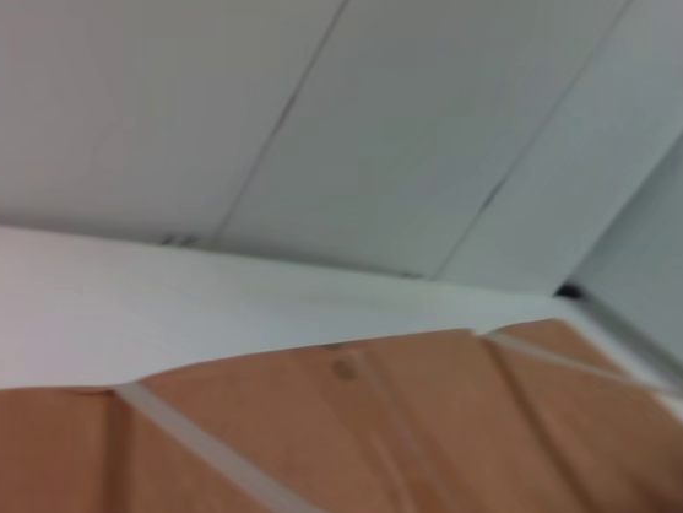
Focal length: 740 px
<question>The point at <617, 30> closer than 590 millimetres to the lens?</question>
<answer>no</answer>
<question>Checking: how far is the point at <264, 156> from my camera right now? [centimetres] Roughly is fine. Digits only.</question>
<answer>64</answer>
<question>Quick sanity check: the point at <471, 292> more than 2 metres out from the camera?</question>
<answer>no</answer>
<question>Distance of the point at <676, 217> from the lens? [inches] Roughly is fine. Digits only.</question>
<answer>42</answer>
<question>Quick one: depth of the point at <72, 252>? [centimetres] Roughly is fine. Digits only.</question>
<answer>54</answer>
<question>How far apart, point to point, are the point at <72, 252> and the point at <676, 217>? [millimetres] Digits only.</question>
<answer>853</answer>
